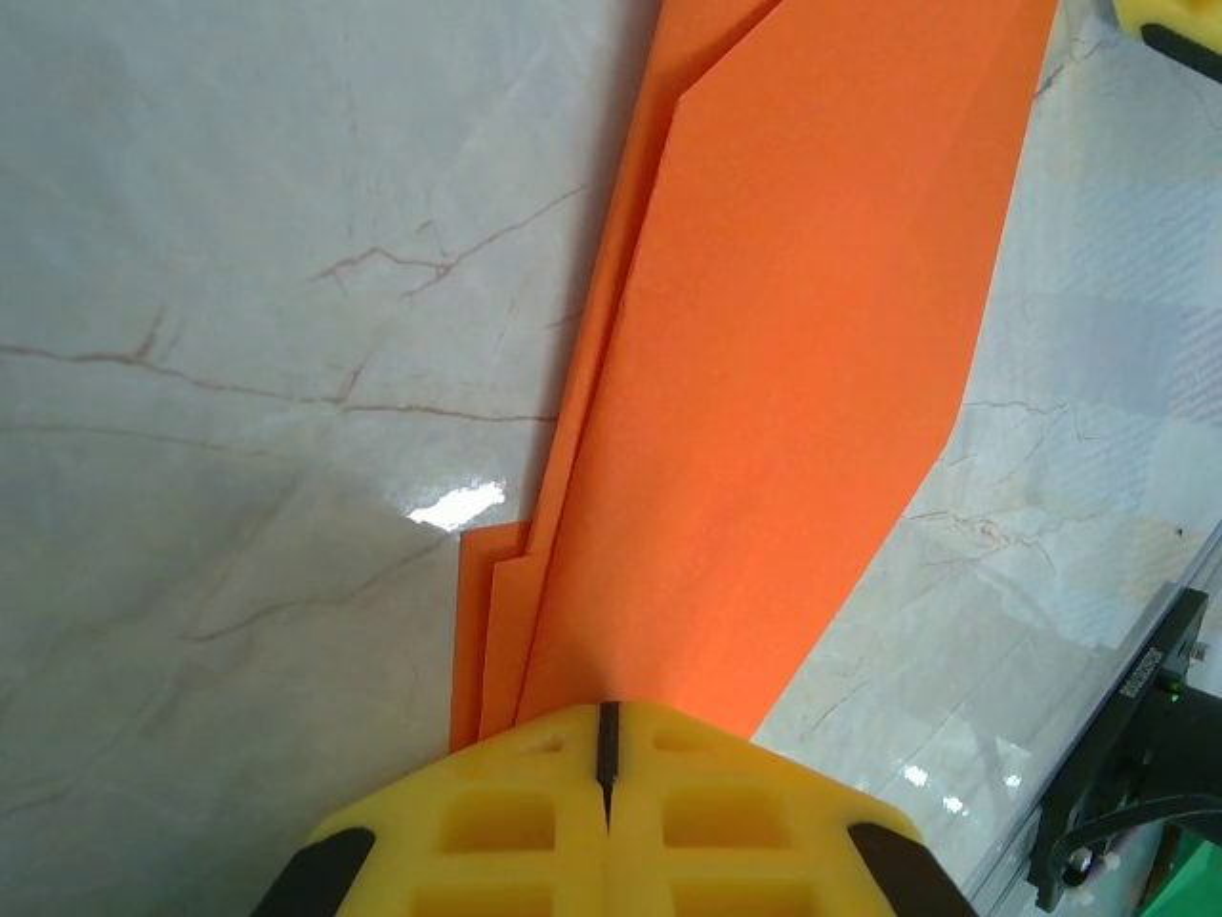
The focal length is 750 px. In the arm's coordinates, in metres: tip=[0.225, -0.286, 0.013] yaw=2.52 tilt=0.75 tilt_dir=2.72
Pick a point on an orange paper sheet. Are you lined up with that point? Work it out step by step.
Orange paper sheet: at (760, 415)
Spot straight below the gripper: (594, 736)
Error right in the picture ≈ 0.028 m
Error up in the picture ≈ 0.037 m
Picture right, in the arm's axes = (cos(yaw), sin(yaw)) = (cos(2.52), sin(2.52)) = (-0.813, 0.582)
Picture up, in the arm's axes = (-sin(yaw), cos(yaw)) = (-0.582, -0.813)
Move = error right × picture right + error up × picture up = 0.028 × (-0.813, 0.582) + 0.037 × (-0.582, -0.813) = (-0.044, -0.014) m
Goal = tip + move = (0.225, -0.286) + (-0.044, -0.014) = (0.181, -0.300) m
Distance to move = √((-0.044)² + (-0.014)²) = 0.046 m
Lined up (within 0.02 m)? 0.046 ≥ 0.02, so no
